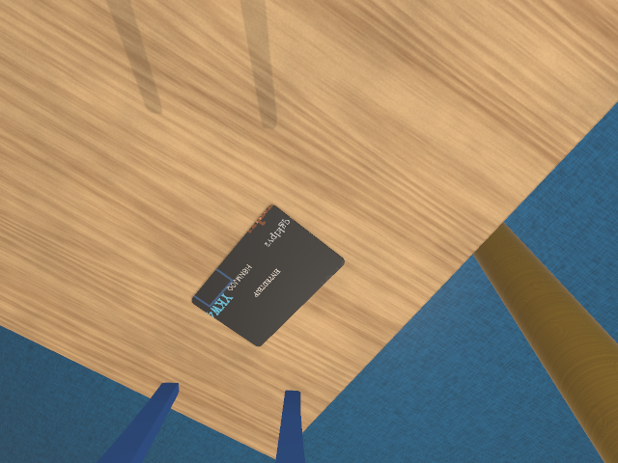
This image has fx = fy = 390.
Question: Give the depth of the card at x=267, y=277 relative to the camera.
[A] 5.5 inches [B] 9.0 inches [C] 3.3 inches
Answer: [B]

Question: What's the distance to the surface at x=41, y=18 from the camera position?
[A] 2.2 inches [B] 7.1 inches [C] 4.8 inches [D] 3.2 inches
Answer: [B]

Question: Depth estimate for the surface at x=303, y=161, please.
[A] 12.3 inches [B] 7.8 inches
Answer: [B]

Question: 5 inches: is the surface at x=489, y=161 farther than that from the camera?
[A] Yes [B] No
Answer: [A]

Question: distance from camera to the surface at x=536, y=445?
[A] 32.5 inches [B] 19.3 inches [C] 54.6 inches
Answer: [C]

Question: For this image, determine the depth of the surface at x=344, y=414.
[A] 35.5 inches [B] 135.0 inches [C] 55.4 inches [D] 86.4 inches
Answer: [C]

